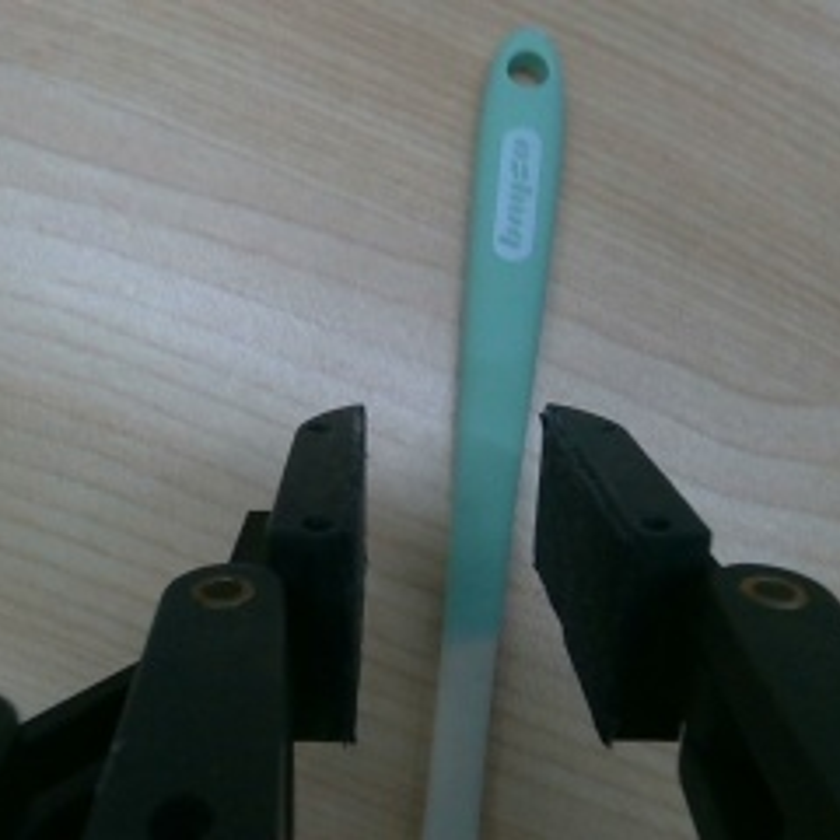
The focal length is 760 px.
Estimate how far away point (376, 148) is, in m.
0.142
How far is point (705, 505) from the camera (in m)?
0.136
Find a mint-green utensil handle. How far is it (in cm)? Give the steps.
Location: (505, 264)
Opposite edges: (452, 431), (522, 437)
Size in the image = √((522 - 452)² + (437 - 431)²) = 70 px
Real size ≈ 1.2 cm
Depth = focal length · real size / size in the image = 760 · 1.2 / 70 = 13.0 cm
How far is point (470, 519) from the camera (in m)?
0.132
